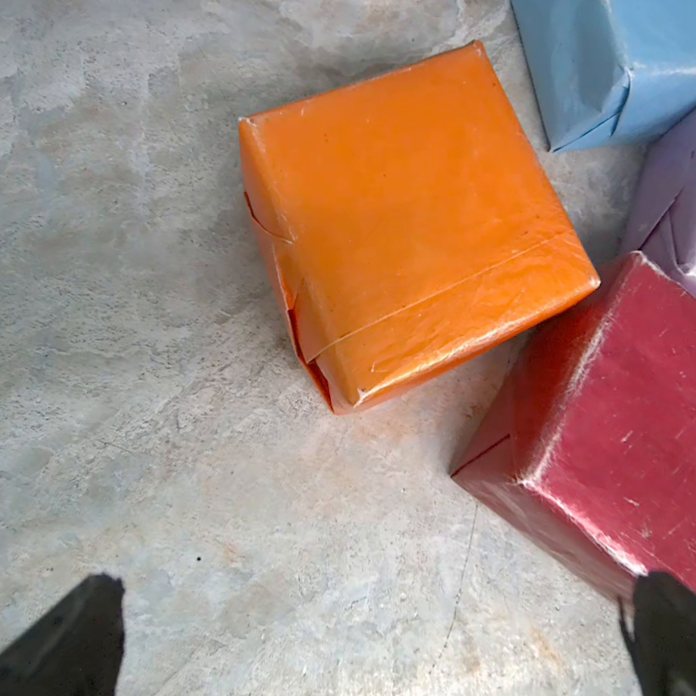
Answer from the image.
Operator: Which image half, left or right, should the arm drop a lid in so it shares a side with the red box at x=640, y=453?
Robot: right
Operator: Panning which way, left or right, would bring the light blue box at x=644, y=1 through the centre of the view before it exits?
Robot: right
